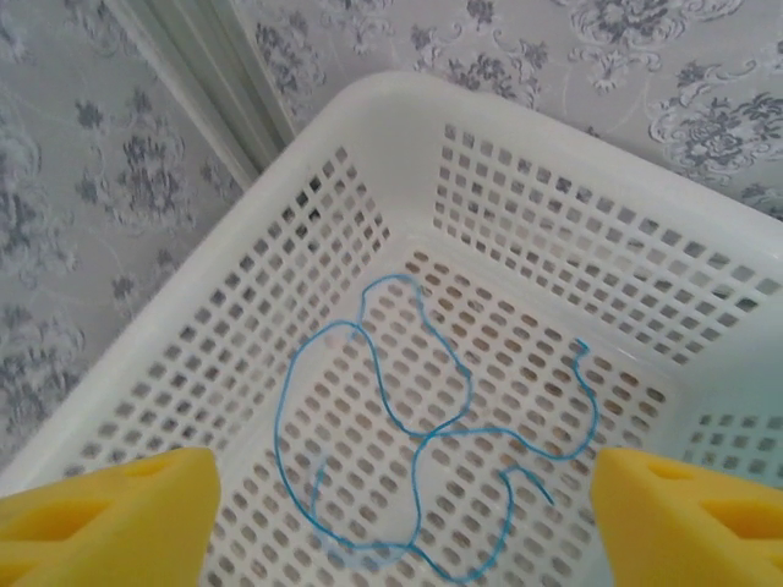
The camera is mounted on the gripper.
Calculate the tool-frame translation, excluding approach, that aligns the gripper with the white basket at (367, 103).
Go 1.8 cm left and 5.5 cm up.

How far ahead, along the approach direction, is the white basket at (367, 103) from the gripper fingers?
About 18.4 cm, forward only.

